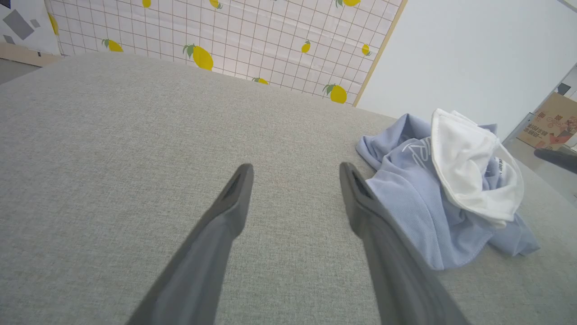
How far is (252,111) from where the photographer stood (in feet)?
1.06

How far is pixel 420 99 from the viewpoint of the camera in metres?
1.13

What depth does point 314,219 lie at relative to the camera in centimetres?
20.6

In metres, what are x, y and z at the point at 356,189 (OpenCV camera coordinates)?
(0.027, 0.014, 0.087)

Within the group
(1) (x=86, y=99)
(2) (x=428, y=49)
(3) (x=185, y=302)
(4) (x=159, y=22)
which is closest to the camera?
(3) (x=185, y=302)

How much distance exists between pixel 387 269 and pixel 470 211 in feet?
0.64

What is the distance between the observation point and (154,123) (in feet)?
0.81

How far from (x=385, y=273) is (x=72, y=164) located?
249 mm

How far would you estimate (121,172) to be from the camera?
190 millimetres

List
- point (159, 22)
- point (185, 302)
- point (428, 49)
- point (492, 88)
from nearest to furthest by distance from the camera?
point (185, 302), point (159, 22), point (428, 49), point (492, 88)

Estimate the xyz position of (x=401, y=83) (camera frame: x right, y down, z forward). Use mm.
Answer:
(558, -347, 1063)

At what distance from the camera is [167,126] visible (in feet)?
0.81

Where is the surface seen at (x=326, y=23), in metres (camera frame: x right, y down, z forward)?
(0.147, -0.489, 0.811)

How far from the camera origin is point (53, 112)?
0.23 meters

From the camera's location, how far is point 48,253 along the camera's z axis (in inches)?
5.28

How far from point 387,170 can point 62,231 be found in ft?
0.91

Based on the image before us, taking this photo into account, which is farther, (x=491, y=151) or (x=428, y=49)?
(x=428, y=49)

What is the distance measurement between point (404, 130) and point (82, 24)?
1.14 m

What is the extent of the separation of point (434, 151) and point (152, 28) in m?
1.00

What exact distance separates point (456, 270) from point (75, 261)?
1.044 ft

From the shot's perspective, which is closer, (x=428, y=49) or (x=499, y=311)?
(x=499, y=311)

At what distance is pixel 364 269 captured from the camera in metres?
0.19

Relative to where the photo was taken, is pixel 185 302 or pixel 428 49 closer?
pixel 185 302
